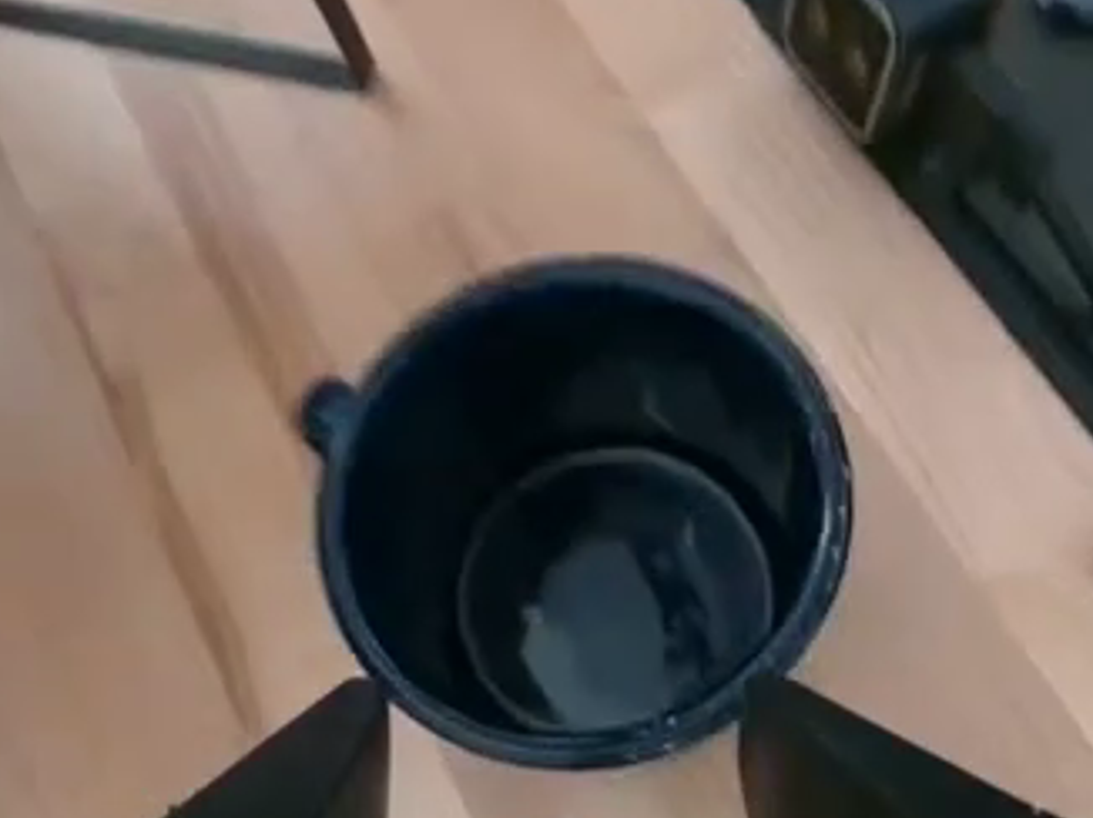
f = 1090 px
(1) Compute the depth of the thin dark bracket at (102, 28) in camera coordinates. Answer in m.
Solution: 0.389 metres
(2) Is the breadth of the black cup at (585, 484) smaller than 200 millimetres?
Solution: yes
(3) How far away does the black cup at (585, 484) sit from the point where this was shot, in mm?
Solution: 290 millimetres
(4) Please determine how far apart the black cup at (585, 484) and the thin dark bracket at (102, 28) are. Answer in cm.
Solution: 25.6 centimetres
